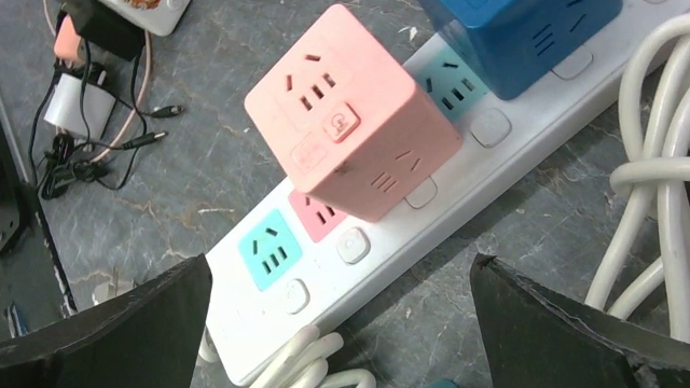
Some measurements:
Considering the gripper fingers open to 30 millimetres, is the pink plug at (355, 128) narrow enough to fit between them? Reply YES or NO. NO
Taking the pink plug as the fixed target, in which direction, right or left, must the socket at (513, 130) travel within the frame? left
